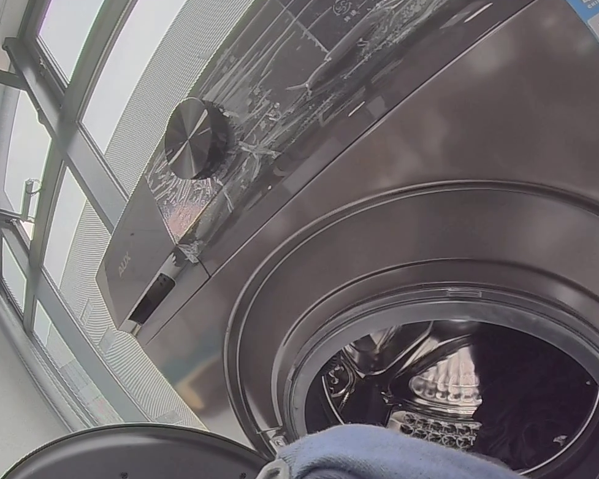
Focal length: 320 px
Operator: What's the distance between the spot at pixel x=72, y=272 and the drum at x=465, y=400? A rough figure will do. Reply in plain English.
Robot: That's roughly 243 centimeters.
Operator: farther from camera: the spot at pixel x=556, y=134 or the drum at x=465, y=400? Reply in plain English.
Robot: The drum at x=465, y=400 is farther.
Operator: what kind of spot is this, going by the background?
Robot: indoors, next to large windows
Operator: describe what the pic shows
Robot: A tilted close-up of a dark grey front-load washing machine with its door open, a round knob on its glossy panel, blue fabric at the opening, and windows behind it.
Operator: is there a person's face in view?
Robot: no
